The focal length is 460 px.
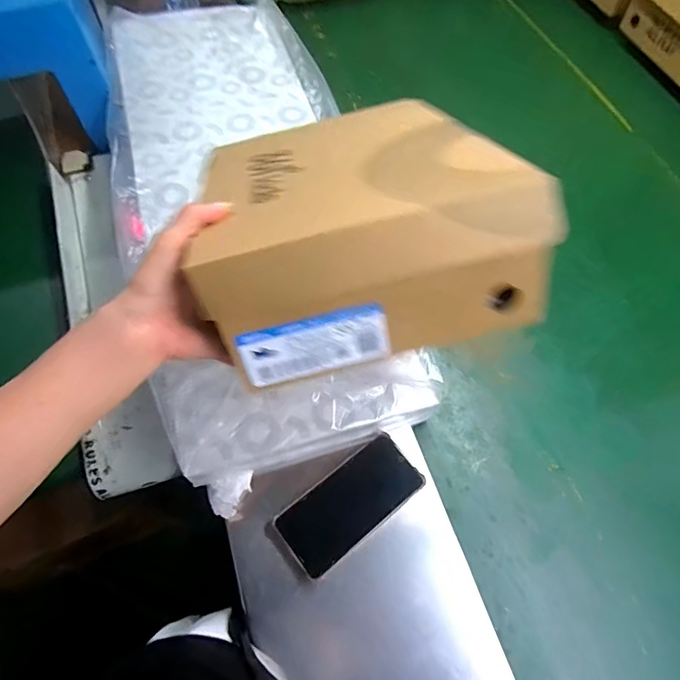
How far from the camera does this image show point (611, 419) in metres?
0.582

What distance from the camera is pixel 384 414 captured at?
541 millimetres

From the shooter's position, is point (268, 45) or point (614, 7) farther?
point (614, 7)

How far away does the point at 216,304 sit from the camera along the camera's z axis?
0.304m

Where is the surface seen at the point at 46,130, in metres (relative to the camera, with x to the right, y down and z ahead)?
(-0.560, -0.401, 0.884)

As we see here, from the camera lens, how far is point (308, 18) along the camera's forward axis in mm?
1019

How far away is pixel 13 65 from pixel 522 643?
1.090 metres

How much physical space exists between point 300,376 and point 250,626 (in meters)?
0.292

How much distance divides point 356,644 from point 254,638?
102mm

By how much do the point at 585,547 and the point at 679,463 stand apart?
0.160m

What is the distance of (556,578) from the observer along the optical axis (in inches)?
20.26

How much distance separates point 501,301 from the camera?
0.359m

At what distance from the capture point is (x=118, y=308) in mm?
300

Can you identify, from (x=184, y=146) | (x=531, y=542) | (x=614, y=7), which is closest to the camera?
(x=531, y=542)

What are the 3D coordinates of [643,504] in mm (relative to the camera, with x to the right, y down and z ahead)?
(357, 193, 545)

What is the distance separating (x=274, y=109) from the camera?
783 mm

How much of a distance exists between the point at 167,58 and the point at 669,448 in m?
1.006

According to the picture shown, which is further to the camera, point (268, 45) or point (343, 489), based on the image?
point (268, 45)

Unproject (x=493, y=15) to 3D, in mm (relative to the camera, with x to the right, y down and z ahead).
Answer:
(348, -736, 1050)

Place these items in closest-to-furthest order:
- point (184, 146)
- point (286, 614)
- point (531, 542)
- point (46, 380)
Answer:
point (46, 380)
point (286, 614)
point (531, 542)
point (184, 146)

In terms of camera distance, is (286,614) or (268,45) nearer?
(286,614)

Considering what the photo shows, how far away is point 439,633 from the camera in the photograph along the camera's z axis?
46.5cm

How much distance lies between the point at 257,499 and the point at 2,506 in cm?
27.0
